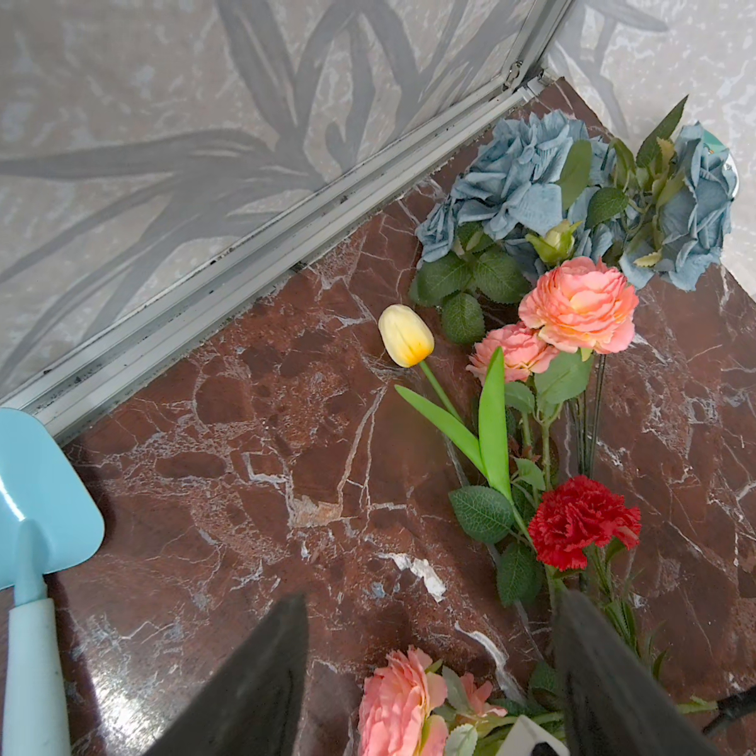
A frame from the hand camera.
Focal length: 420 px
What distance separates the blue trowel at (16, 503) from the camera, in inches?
9 inches

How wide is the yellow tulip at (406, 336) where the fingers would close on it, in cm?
5 centimeters

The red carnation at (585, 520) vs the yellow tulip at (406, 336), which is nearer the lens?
The red carnation

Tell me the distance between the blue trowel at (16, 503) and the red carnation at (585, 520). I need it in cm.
33 centimeters

